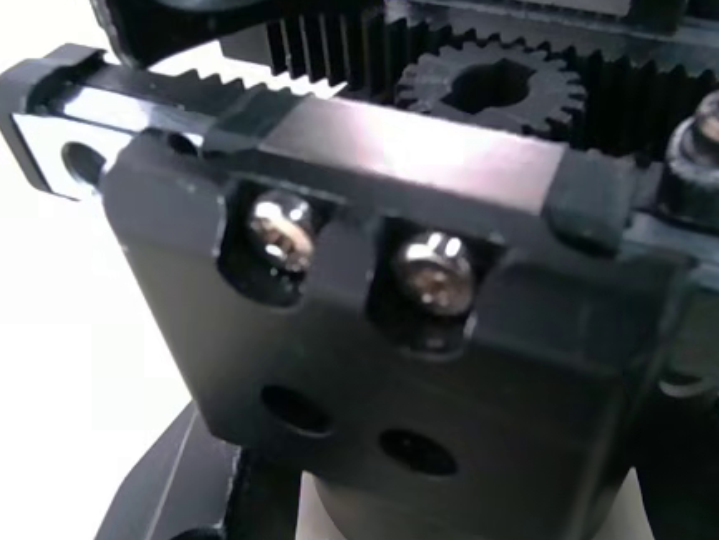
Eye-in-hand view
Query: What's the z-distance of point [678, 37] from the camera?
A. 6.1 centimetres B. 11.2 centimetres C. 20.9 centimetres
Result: A. 6.1 centimetres
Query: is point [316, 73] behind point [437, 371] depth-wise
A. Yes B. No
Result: A. Yes
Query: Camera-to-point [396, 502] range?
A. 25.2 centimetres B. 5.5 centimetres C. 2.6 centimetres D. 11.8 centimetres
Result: B. 5.5 centimetres
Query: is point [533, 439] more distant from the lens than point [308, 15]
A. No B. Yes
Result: A. No
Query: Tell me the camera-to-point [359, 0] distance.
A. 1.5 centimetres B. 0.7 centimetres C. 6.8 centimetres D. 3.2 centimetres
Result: C. 6.8 centimetres
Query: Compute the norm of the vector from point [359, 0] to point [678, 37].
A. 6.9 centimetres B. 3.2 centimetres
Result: B. 3.2 centimetres
